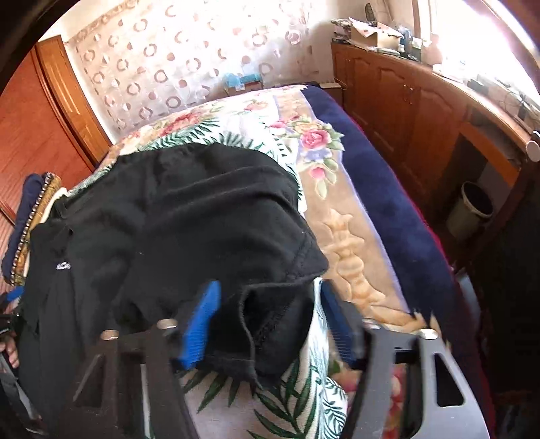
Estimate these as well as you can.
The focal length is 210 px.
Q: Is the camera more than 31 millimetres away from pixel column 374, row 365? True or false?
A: True.
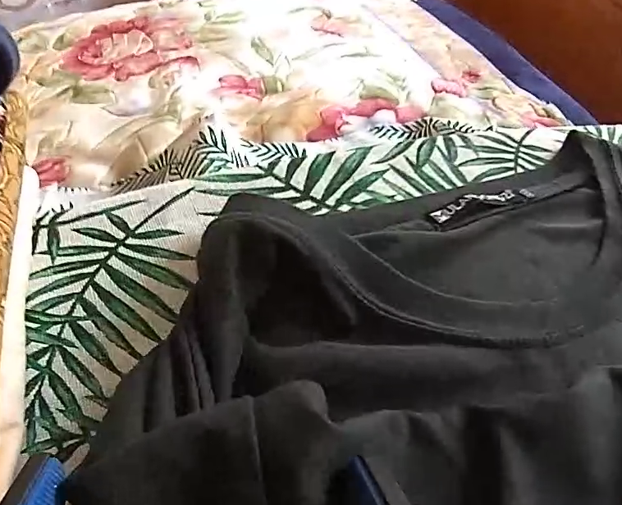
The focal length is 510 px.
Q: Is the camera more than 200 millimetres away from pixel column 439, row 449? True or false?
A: False.
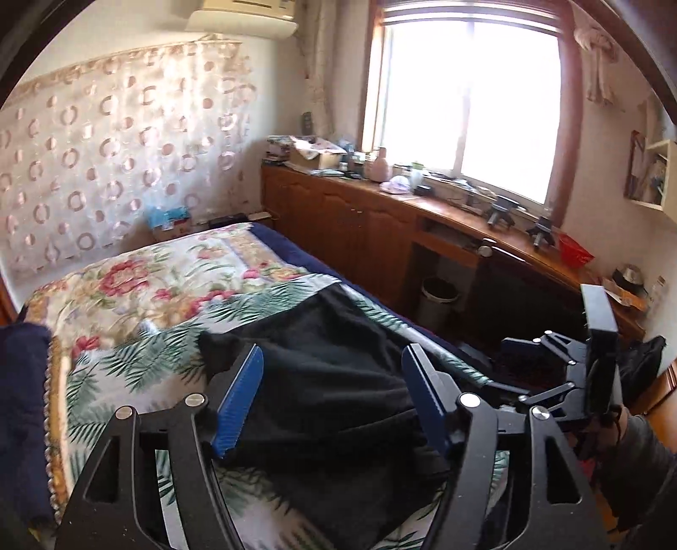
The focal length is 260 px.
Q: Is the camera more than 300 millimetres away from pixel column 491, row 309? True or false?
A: True.
